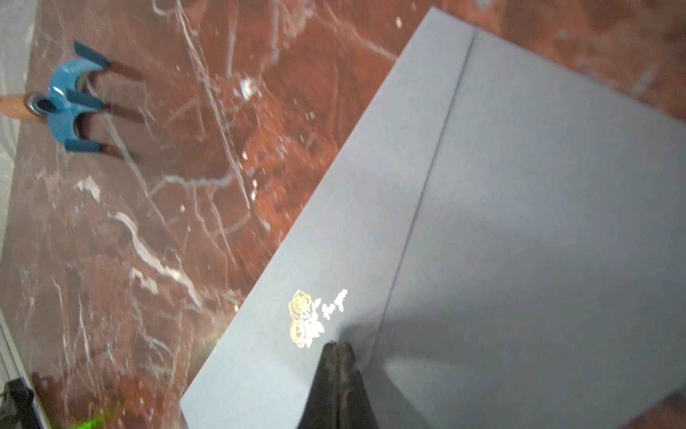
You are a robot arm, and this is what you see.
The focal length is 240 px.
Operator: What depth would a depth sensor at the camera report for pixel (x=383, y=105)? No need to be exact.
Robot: 92 mm
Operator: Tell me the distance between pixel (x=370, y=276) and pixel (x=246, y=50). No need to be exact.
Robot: 123 mm
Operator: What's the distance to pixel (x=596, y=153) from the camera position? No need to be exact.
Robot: 66 mm
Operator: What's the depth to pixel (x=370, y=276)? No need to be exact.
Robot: 93 mm
